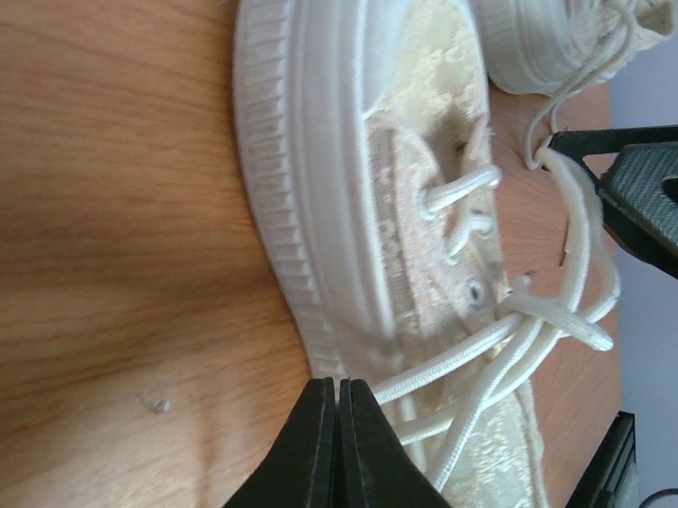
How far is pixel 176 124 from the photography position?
0.114 m

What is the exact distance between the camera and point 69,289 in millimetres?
94

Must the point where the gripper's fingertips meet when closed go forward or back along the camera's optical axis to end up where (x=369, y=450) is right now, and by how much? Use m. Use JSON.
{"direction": "back", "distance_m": 0.032}

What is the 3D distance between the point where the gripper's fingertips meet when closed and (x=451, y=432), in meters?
0.031

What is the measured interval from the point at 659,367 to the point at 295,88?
734mm

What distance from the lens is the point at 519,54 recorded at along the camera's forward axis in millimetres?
240

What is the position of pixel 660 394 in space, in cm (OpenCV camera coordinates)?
(48.6, 20.6, 61.2)

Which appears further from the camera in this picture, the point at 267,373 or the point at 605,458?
the point at 605,458

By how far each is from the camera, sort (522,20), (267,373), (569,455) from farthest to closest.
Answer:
(569,455), (522,20), (267,373)

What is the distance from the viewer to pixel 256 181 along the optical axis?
12.3 cm

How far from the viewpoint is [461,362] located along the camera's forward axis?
0.362 feet

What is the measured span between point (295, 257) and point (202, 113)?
50mm

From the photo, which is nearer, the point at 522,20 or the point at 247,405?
the point at 247,405

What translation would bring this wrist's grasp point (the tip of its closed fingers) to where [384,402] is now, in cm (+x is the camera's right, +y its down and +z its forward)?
(1.2, 0.4, 1.2)

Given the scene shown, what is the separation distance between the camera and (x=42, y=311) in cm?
9.0

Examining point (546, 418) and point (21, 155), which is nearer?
point (21, 155)

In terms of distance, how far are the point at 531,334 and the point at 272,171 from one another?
86mm

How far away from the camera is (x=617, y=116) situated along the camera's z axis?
0.634 metres

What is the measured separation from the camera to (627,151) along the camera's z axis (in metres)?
0.134

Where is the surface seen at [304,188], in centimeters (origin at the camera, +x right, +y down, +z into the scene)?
(-0.8, -1.8, 11.2)

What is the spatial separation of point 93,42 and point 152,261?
0.180ft

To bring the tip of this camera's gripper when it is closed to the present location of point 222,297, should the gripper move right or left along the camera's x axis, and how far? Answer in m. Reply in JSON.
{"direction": "left", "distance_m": 0.034}

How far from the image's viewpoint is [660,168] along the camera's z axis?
133 millimetres

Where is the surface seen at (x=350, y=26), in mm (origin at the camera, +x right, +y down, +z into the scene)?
(4, -56, 101)

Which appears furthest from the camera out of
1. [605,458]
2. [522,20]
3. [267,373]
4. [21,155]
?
[605,458]

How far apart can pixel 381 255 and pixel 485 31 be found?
0.188m

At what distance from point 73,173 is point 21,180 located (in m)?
0.010
